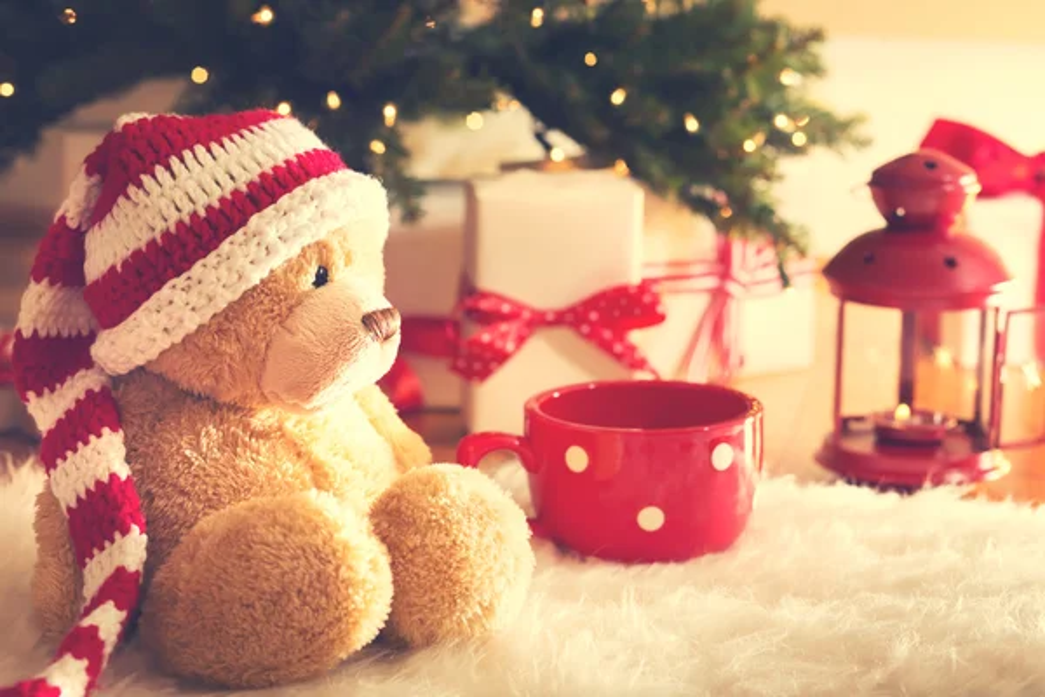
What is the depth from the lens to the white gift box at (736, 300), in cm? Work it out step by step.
Edge pixels: (671, 202), (671, 377)
True span across the line of sight ≈ 16.2 cm
Apparent span = 377 - 202 = 175 px
Focal length ≈ 1200 px
Distance = focal length × true span / apparent span = 1200 × 16.2 / 175 = 111.1 cm
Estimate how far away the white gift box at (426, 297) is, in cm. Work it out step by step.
Edge pixels: (428, 184), (424, 407)
True span across the line of sight ≈ 19.7 cm
Apparent span = √((428 - 424)² + (407 - 184)²) = 223 px
Distance = focal length × true span / apparent span = 1200 × 19.7 / 223 = 106.0 cm
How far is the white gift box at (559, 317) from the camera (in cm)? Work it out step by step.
Edge pixels: (519, 170), (519, 431)
True span across the line of sight ≈ 20.5 cm
Apparent span = 431 - 170 = 261 px
Distance = focal length × true span / apparent span = 1200 × 20.5 / 261 = 94.3 cm
